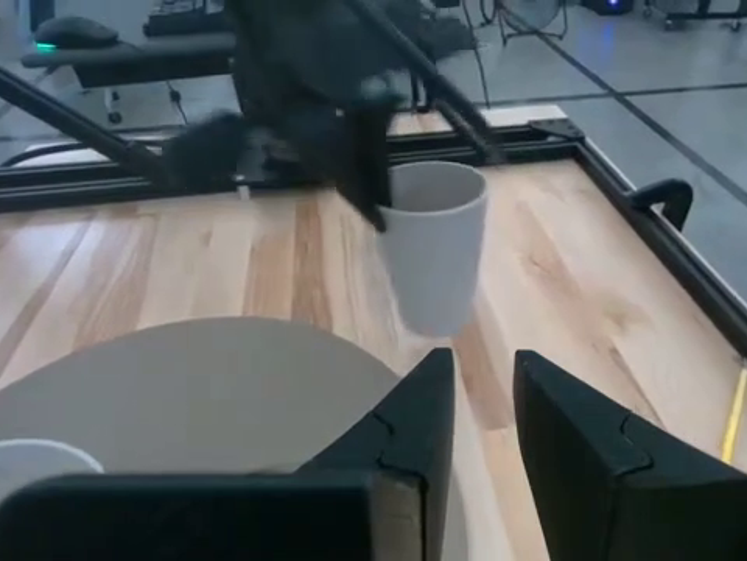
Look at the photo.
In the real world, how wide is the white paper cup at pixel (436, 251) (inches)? 2.8
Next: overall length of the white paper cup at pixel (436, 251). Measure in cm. 13.3
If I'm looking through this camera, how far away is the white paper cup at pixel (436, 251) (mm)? 332
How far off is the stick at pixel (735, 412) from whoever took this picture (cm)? 35.7
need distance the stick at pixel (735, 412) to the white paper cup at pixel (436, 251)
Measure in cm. 24.1
